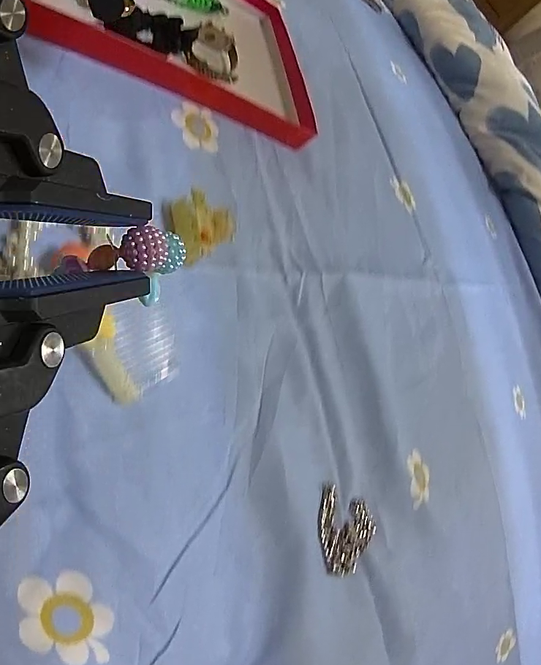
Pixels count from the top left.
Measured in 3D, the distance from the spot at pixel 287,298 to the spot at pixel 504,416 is 384 millimetres.
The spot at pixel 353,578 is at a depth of 286 millimetres.
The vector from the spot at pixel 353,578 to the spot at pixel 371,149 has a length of 458 millimetres.
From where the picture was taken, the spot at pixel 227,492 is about 241 millimetres away.
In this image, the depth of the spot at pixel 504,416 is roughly 529 millimetres.
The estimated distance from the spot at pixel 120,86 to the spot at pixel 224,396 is 220 millimetres.
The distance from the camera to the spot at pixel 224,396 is 261 millimetres.
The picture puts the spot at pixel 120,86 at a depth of 266 millimetres.
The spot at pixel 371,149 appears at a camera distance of 503 millimetres.
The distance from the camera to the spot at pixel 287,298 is 324 millimetres.
